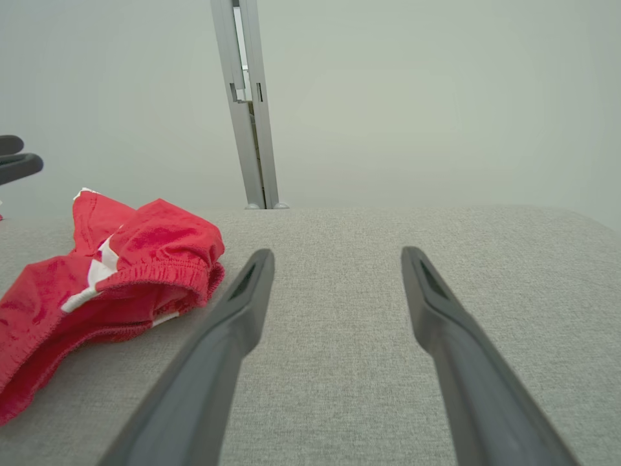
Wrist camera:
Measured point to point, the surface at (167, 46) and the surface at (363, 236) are 0.554 meters apart.
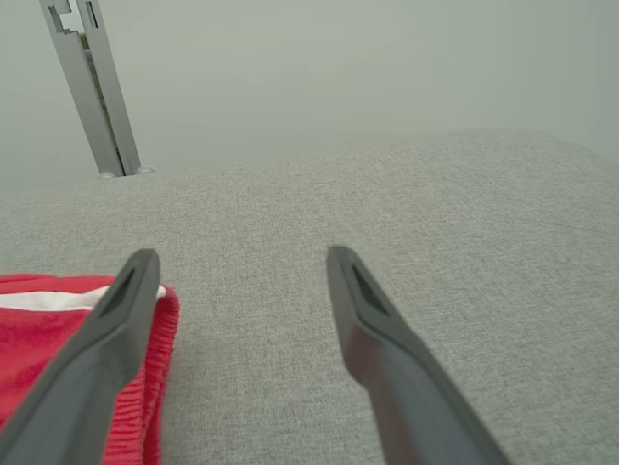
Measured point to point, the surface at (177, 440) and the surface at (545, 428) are 0.155 meters apart.
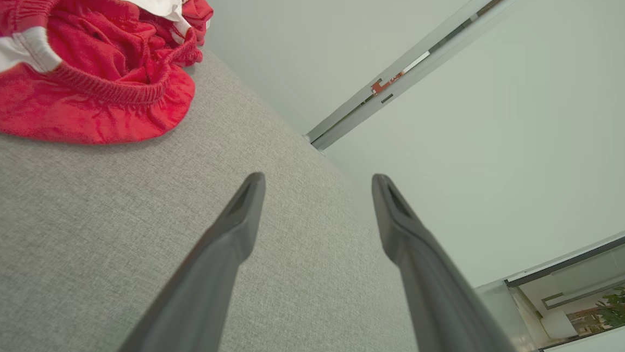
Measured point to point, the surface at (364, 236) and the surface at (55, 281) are 0.358 meters apart.
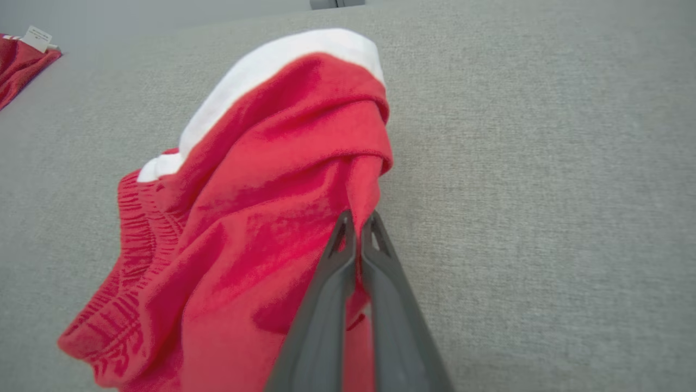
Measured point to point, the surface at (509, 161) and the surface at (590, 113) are 0.063 meters apart.
